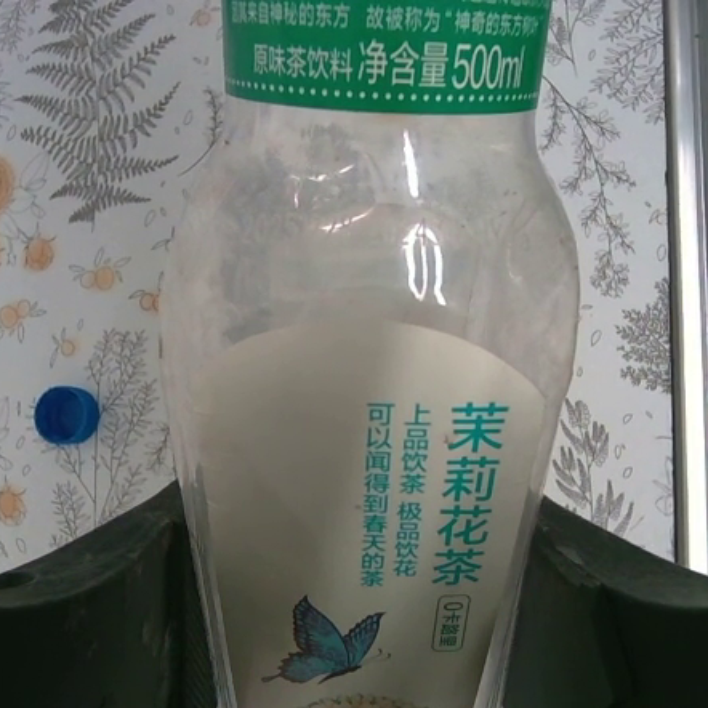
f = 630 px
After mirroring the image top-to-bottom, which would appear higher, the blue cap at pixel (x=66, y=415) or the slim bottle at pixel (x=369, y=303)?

the blue cap

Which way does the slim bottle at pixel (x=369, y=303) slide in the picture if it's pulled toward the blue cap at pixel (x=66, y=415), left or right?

left

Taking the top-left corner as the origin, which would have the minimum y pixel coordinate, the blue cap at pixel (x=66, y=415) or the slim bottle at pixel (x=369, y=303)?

the slim bottle

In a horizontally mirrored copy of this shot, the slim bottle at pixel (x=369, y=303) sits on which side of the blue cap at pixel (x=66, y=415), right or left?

left

